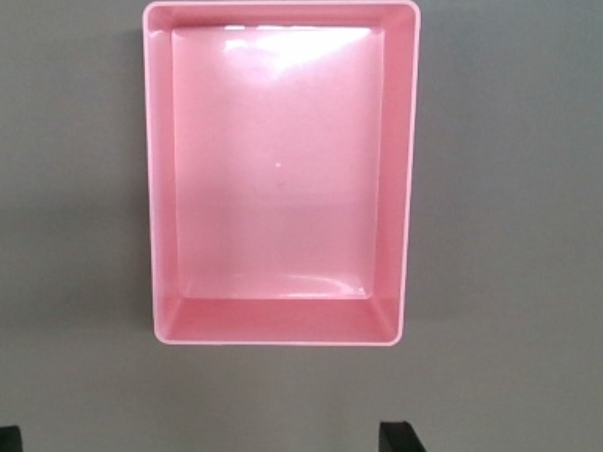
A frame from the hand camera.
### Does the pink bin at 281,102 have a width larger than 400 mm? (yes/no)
No.

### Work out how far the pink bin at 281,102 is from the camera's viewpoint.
634 mm.

